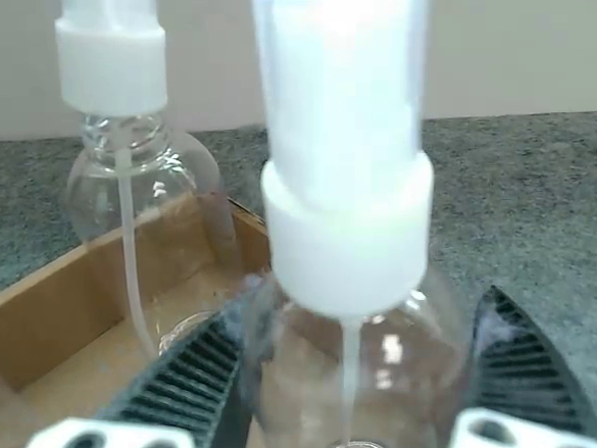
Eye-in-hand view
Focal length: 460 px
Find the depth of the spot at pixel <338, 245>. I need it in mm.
Approximately 80 millimeters.
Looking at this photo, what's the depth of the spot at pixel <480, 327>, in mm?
Approximately 100 millimeters.
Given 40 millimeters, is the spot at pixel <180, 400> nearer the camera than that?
No.
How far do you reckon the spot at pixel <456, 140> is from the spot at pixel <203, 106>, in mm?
Approximately 169 millimeters.
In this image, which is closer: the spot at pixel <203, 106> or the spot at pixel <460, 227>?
The spot at pixel <460, 227>.
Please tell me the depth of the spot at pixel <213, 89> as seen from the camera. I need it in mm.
Approximately 307 millimeters.
